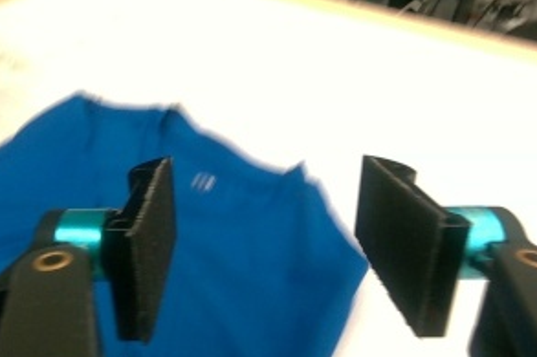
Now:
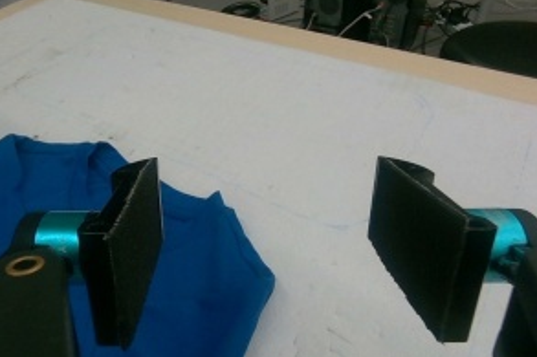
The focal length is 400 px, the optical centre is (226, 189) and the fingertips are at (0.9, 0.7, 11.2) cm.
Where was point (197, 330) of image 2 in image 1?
[286, 304]
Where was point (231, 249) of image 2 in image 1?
[320, 225]
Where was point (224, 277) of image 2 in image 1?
[313, 254]
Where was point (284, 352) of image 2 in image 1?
[381, 332]
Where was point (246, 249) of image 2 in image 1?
[335, 226]
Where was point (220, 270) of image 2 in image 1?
[308, 244]
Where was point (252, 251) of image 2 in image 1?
[341, 227]
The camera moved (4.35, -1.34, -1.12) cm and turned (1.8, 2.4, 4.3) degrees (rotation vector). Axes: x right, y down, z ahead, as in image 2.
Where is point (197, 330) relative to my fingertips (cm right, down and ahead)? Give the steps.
Same point in image 1: (286, 304)
Lens distortion: small
Without the rotation = (286, 304) rotated by (-1.8, -2.4, -4.3) degrees = (278, 313)
Disparity in x = 278 - 197 = 81 px
Pixels from centre = 278 - 226 = 52 px
Depth = (focal length * move right - pixels from centre * move ahead) / disparity = (400 * 4.35 - 52 * (-1.12)) / 81 = (1740 - (-58.24)) / 81 = 1798.24 / 81 = 22.2 cm
Right of the camera = (x - centre x) * depth / focal length = (197 - 226) * 22.2 / 400 = -1.6 cm
Down from the camera = (y - centre y) * depth / focal length = (330 - 189) * 22.2 / 400 = 7.8 cm
From the fingertips = (right, down, depth) - fingertips = (-1.6, 7.8, 22.2) - (0.9, 0.7, 11.2) = (-2.5, 7.1, 11.0) cm
Between the fingers? no
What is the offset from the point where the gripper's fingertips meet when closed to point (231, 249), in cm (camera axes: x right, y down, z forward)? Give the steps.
Same point in image 1: (320, 225)
Lens distortion: small
Without the rotation = (320, 225) rotated by (-1.8, -2.4, -4.3) degrees = (306, 231)
Disparity in x = 306 - 231 = 75 px
Pixels from centre = 306 - 226 = 80 px
Depth = (focal length * move right - pixels from centre * move ahead) / disparity = (400 * 4.35 - 80 * (-1.12)) / 75 = (1740 - (-89.6)) / 75 = 1829.6 / 75 = 24.4 cm
Right of the camera = (x - centre x) * depth / focal length = (231 - 226) * 24.4 / 400 = 0.3 cm
Down from the camera = (y - centre y) * depth / focal length = (249 - 189) * 24.4 / 400 = 3.7 cm
From the fingertips = (right, down, depth) - fingertips = (0.3, 3.7, 24.4) - (0.9, 0.7, 11.2) = (-0.6, 3.0, 13.2) cm
Between the fingers? no
